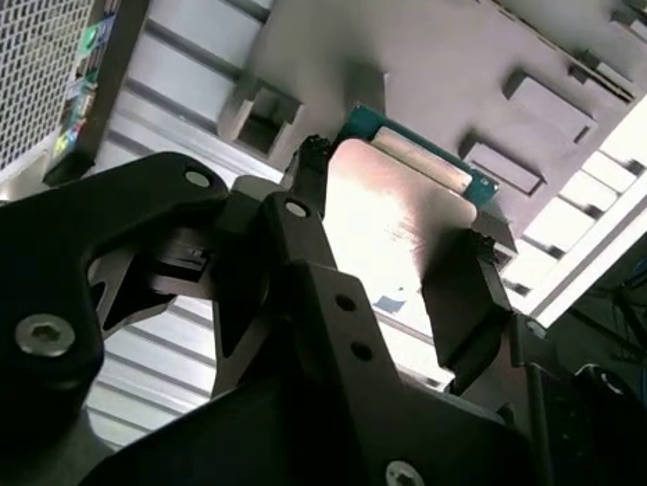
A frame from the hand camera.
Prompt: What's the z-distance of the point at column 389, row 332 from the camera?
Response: 44.9 cm.

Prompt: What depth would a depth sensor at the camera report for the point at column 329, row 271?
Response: 9.2 cm.

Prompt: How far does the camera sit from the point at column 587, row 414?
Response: 9.2 cm.

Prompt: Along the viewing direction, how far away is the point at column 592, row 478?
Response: 7.6 cm.

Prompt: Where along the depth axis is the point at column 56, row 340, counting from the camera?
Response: 6.5 cm.

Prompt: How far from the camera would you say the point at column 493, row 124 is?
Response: 34.5 cm.

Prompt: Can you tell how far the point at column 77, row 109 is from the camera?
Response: 33.0 cm.

